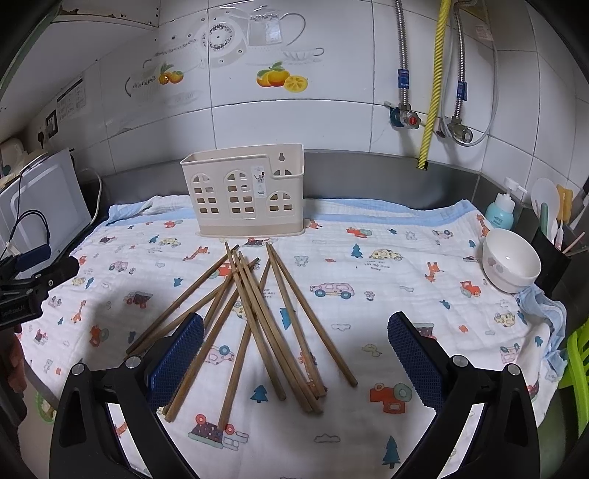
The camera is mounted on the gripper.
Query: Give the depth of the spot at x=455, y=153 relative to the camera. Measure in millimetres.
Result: About 402 mm
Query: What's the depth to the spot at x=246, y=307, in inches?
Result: About 10.2 in
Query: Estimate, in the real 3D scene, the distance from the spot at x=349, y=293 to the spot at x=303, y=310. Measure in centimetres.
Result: About 6.4 cm
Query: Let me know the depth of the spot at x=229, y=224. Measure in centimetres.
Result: About 37.4 cm
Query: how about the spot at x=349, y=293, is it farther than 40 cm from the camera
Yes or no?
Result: No
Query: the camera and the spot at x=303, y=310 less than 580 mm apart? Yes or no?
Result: Yes
